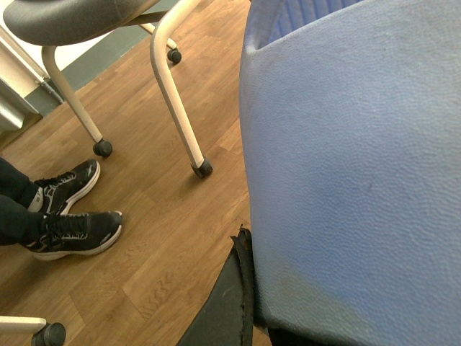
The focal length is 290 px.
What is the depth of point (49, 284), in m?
0.740
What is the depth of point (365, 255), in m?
0.061
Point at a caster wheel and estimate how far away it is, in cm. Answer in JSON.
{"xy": [52, 335], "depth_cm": 63.5}
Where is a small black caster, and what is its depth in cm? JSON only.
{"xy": [204, 171], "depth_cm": 74.5}
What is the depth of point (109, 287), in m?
0.679
